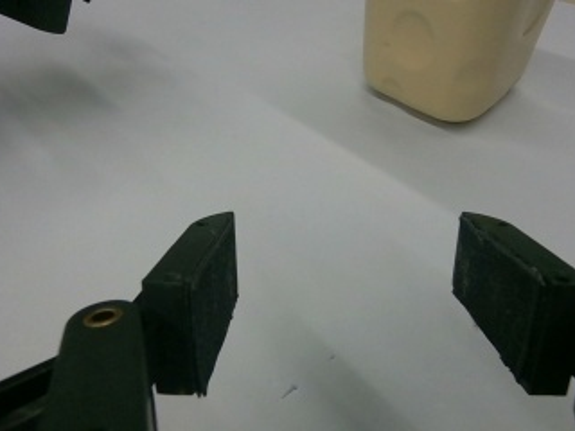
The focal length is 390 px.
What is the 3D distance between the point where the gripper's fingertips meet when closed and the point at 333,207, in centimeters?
8.0

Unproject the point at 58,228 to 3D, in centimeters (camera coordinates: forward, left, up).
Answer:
(19.8, 11.1, -0.7)

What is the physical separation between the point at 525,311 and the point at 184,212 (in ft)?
0.524

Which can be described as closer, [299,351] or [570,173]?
[299,351]

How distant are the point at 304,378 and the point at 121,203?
129 millimetres

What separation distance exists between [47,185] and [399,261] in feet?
0.620

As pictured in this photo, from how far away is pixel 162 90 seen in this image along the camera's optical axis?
0.895 feet

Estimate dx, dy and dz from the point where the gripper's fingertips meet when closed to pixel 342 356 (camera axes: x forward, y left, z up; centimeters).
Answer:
(3.1, -0.4, -4.6)

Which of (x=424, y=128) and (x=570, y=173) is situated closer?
(x=570, y=173)

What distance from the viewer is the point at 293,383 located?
0.139m

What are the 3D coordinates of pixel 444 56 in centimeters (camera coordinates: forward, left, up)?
(18.8, -7.8, 7.9)

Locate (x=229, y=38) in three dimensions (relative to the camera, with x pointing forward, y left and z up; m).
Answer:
(0.316, 0.046, 0.142)

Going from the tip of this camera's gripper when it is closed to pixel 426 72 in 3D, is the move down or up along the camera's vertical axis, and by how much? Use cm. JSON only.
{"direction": "up", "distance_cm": 8.2}

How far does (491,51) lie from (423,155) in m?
0.059

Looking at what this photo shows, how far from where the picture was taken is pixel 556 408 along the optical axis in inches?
4.81

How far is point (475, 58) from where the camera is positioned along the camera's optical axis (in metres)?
0.182

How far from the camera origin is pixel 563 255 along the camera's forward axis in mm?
160

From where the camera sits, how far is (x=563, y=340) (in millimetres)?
66

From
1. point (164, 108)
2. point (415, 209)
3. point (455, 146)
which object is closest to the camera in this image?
point (415, 209)

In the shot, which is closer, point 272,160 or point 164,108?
point 272,160

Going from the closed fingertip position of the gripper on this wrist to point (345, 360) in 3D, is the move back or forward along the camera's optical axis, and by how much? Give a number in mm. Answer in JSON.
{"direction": "forward", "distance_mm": 30}

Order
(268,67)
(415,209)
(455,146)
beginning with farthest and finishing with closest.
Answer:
(268,67), (455,146), (415,209)

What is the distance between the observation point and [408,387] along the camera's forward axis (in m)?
0.133

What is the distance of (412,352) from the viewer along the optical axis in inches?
5.54

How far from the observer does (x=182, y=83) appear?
277 millimetres

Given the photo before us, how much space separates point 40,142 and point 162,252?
5.02 inches

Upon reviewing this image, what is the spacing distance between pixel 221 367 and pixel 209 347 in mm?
74
